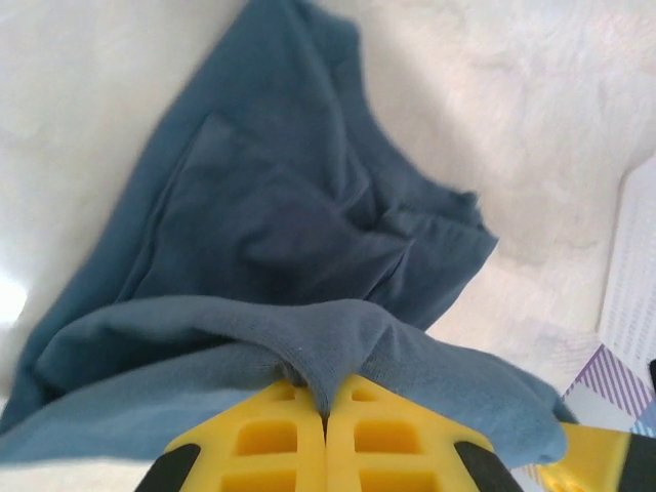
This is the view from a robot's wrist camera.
Query: What's the range from the camera to the spot at pixel (536, 78) in inches? Format: JSON
Result: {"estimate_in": 11.1}
Query: What's the spatial distance between the spot at pixel (221, 76) and the spot at pixel (536, 78) in inches? Format: JSON
Result: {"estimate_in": 9.0}
Query: I'd like to know which is nearer the camera: the spot at pixel (599, 229) or the spot at pixel (248, 101). Format: JSON
Result: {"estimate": "spot at pixel (248, 101)"}
